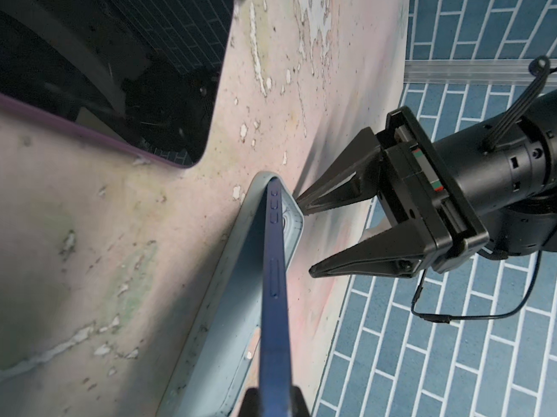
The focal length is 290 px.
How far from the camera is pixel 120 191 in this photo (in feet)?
0.318

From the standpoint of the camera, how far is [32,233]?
0.075m

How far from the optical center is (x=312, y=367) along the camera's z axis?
0.451 m

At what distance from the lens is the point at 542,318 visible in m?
0.485

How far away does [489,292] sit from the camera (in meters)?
0.523

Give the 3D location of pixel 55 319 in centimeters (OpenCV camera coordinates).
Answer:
(-6.9, 3.2, 8.4)

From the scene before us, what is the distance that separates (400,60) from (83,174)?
62.3 centimetres

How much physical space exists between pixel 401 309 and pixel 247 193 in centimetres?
50.2

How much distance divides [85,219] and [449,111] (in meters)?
0.760

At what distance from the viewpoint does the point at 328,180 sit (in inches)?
8.32

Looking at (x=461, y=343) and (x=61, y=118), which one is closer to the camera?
(x=61, y=118)

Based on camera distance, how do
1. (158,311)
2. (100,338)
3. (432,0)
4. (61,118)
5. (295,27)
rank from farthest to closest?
(432,0) → (295,27) → (158,311) → (100,338) → (61,118)

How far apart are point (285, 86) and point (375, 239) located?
0.347 ft

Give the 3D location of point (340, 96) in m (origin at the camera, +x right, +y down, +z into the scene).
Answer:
(0.060, -0.101, 0.297)

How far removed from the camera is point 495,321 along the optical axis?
50.3 centimetres

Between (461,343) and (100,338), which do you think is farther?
(461,343)

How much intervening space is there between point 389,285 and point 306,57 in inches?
19.16

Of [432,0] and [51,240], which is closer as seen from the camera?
[51,240]

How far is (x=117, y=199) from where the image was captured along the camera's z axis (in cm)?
9.6

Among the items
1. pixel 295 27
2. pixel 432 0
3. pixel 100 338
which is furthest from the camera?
pixel 432 0

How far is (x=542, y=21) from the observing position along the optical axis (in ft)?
1.849

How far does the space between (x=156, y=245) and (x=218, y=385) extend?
0.116 m

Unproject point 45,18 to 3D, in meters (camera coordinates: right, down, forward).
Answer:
(-0.051, -0.038, 0.065)
